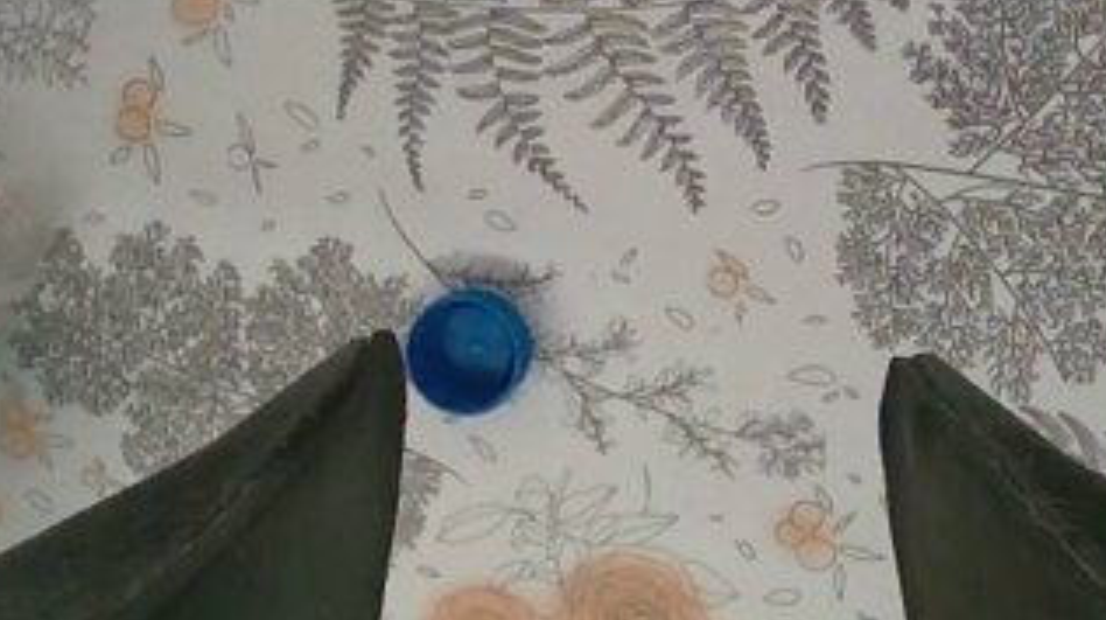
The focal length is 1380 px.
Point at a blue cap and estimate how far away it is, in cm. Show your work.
Pixel: (467, 352)
Endpoints: (441, 294), (496, 404)
Span in pixels = √((496 − 441)² + (404 − 294)²) = 123 px
Real span ≈ 3.1 cm
Distance = focal length × real span / span in pixels = 1380 × 3.1 / 123 = 34.8 cm
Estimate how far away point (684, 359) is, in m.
0.347
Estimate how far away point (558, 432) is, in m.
0.355
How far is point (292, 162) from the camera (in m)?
0.360
